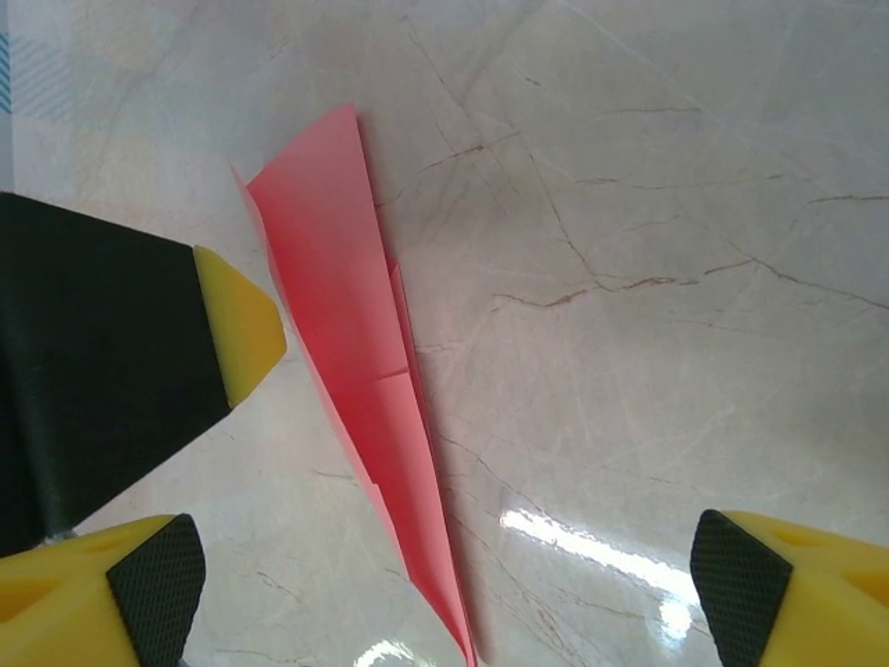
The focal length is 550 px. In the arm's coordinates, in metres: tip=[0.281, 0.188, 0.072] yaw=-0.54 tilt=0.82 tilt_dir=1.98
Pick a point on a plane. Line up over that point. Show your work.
Plane: at (354, 361)
Spot straight below the gripper: (609, 465)
Error right in the image ≈ -0.100 m
Error up in the image ≈ 0.023 m
Image right, in the arm's axes = (cos(yaw), sin(yaw)) = (cos(-0.54), sin(-0.54)) = (0.858, -0.514)
Image up, in the arm's axes = (-sin(yaw), cos(yaw)) = (0.514, 0.858)
Move = error right × image right + error up × image up = -0.100 × (0.858, -0.514) + 0.023 × (0.514, 0.858) = (-0.074, 0.071) m
New position = tip + move = (0.281, 0.188) + (-0.074, 0.071) = (0.207, 0.259) m
Length of the move = √((-0.074)² + 0.071²) = 0.103 m
Lined up to begin with (within 0.02 m)? 0.103 ≥ 0.02, so no
